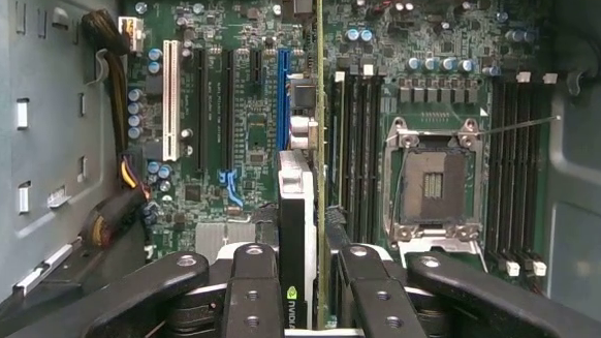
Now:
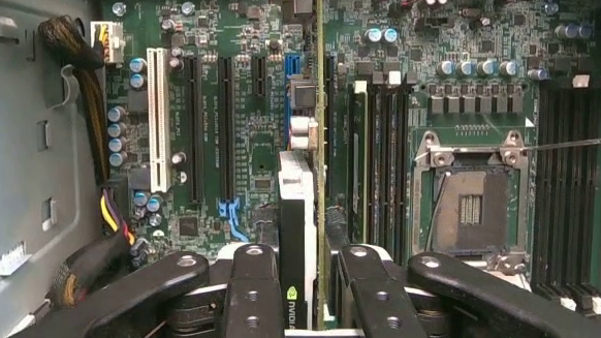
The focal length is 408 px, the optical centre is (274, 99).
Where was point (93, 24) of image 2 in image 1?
[120, 19]
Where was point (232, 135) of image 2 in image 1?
[232, 116]
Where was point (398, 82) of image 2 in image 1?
[371, 73]
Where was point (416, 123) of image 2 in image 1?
[388, 110]
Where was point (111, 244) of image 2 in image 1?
[131, 195]
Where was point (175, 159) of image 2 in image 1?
[183, 134]
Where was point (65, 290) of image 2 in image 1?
[94, 229]
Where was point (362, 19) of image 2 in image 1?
[343, 21]
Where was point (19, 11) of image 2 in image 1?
[69, 5]
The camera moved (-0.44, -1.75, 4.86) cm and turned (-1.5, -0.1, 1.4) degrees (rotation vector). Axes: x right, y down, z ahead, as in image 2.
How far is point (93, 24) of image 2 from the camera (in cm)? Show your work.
Same point in image 1: (120, 19)
Lens distortion: small
With the camera's turn undone = (120, 19) rotated by (1.5, 0.1, -1.4) degrees = (118, 12)
Disparity in x = 118 − 93 = 25 px
Pixels from centre = 118 − 274 = -156 px
Depth = (focal length × move right − pixels from centre × move ahead) / disparity = (408 × (-0.44) − (-156) × 4.86) / 25 = (-179.52 − (-758.16)) / 25 = 578.64 / 25 = 23.1 cm
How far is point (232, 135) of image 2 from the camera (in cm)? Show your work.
Same point in image 1: (232, 116)
Lens distortion: small
With the camera's turn undone = (232, 116) rotated by (1.5, 0.1, -1.4) degrees = (233, 106)
Disparity in y = 106 − 135 = -29 px
Pixels from centre = 106 − 99 = 7 px
Depth = (focal length × move down − pixels from centre × move ahead) / disparity = (408 × (-1.75) − 7 × 4.86) / (-29) = (-714 − 34.02) / (-29) = -748.02 / (-29) = 25.8 cm
